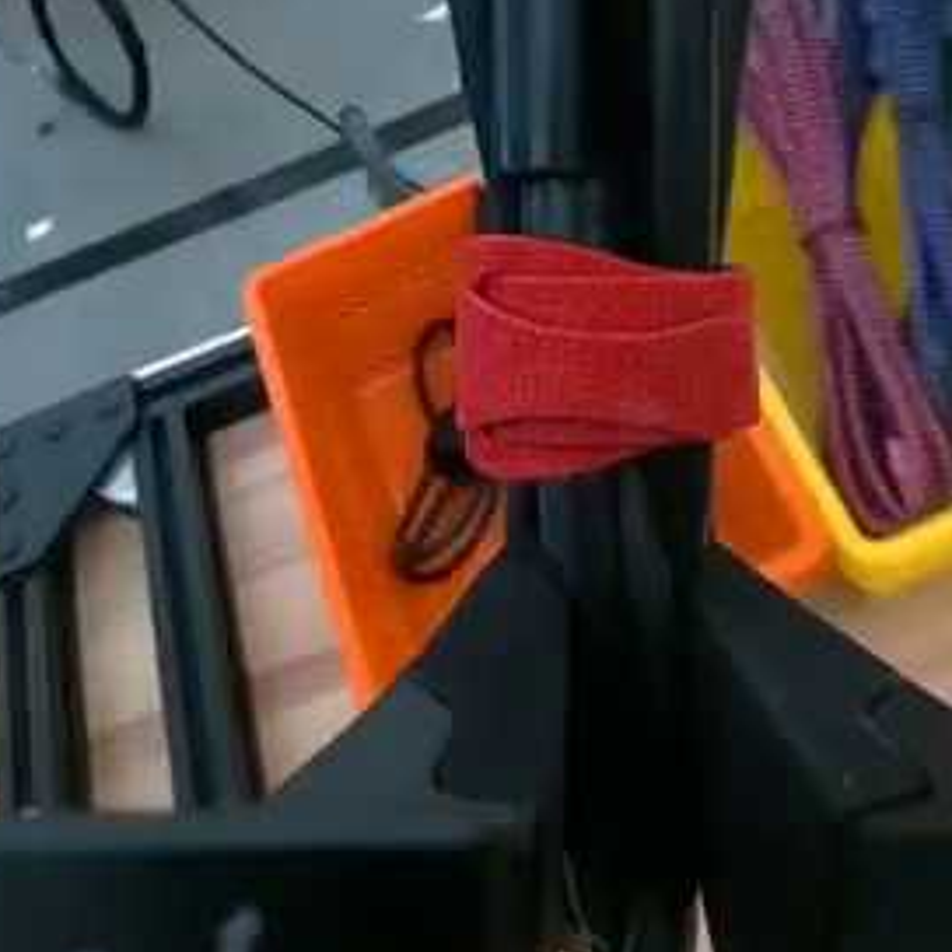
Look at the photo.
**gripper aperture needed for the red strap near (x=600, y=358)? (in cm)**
1.7 centimetres

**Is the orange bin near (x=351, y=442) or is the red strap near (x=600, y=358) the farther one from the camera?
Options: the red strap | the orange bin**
the orange bin

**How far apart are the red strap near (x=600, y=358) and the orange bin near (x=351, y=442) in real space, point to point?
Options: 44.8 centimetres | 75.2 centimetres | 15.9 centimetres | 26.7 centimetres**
26.7 centimetres

